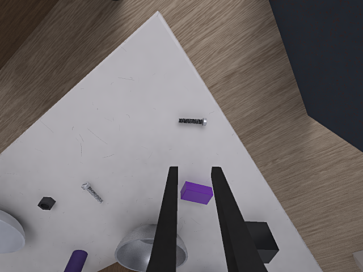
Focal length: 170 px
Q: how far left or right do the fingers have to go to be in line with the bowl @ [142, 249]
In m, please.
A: Roughly 0.075 m to the left.
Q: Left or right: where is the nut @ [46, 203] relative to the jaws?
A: Left.
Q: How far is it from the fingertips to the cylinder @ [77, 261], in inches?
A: The cylinder @ [77, 261] is 12.5 in away.
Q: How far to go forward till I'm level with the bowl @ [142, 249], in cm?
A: The bowl @ [142, 249]: 5.9 cm.
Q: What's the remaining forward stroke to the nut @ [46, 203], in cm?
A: 5.7 cm.
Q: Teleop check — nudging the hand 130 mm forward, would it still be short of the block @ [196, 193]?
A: No
